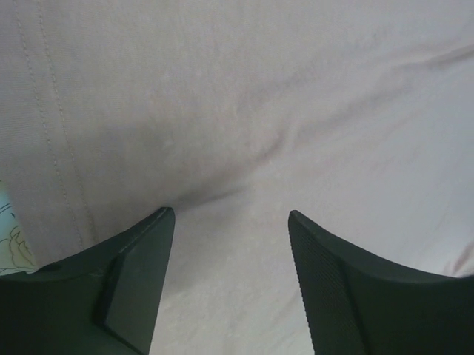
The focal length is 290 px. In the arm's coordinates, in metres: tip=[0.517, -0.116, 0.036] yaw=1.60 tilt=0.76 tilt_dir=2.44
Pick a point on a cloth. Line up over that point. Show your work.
Cloth: pixel (235, 114)
Going straight down, the gripper lands at: (210, 202)
Offset right in the image ≈ 0.015 m
Offset up in the image ≈ 0.048 m
Image right, in the arm's axes = (cos(yaw), sin(yaw)) = (cos(1.60), sin(1.60)) = (-0.029, 1.000)
Image up, in the arm's axes = (-sin(yaw), cos(yaw)) = (-1.000, -0.029)
Move = offset right × image right + offset up × image up = 0.015 × (-0.029, 1.000) + 0.048 × (-1.000, -0.029) = (-0.048, 0.014) m
Target = tip + move = (0.517, -0.116) + (-0.048, 0.014) = (0.469, -0.102) m
Distance to move = √((-0.048)² + 0.014²) = 0.050 m
Already lined up (within 0.02 m)? 0.050 ≥ 0.02, so no
